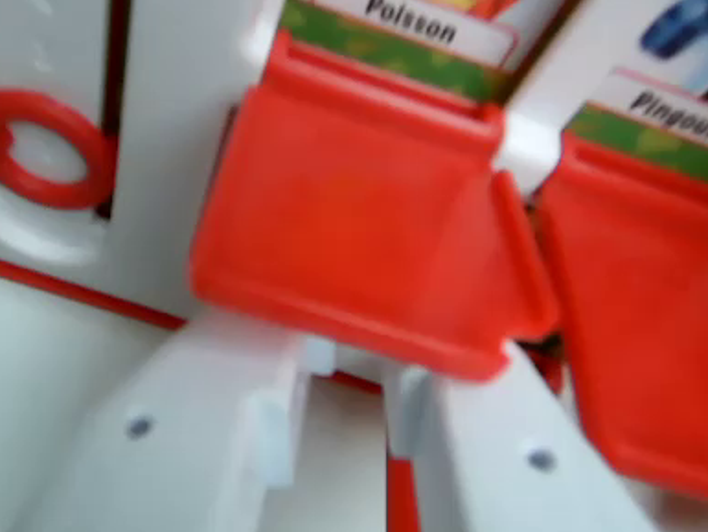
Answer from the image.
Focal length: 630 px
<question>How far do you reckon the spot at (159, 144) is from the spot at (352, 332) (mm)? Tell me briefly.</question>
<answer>Roughly 40 mm.</answer>
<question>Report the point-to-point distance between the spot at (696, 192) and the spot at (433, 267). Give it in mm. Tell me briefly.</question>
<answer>approx 38 mm</answer>
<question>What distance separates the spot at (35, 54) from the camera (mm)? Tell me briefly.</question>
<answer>Maybe 65 mm.</answer>
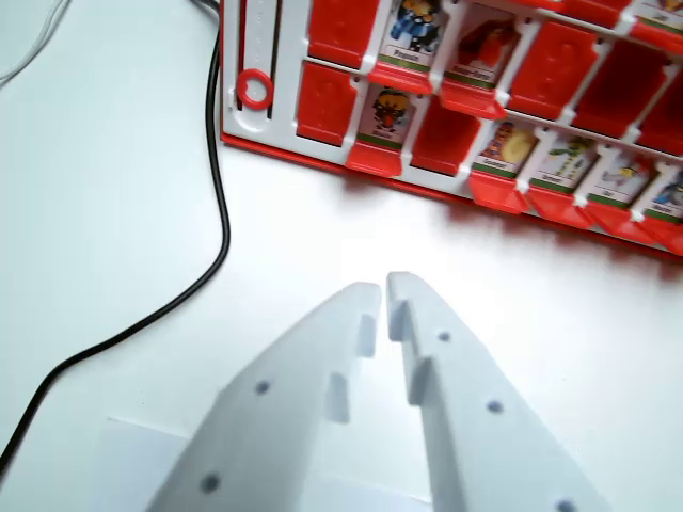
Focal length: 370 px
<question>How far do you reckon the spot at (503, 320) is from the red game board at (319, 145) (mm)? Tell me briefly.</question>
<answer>Roughly 140 mm.</answer>
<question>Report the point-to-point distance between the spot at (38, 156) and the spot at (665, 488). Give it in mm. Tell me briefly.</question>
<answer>approx 397 mm</answer>
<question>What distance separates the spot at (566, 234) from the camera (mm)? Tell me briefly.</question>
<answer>Maybe 214 mm.</answer>
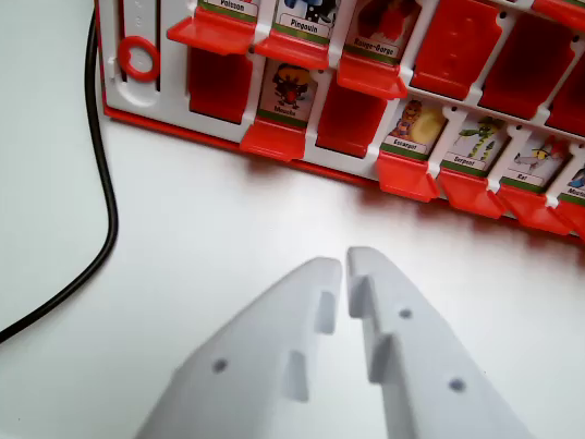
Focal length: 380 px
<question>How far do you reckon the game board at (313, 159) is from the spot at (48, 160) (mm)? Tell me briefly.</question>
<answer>Roughly 132 mm.</answer>
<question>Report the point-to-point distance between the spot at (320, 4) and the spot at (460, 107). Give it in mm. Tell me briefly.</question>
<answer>approx 75 mm</answer>
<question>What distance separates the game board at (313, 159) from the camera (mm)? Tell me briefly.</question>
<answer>Maybe 190 mm.</answer>
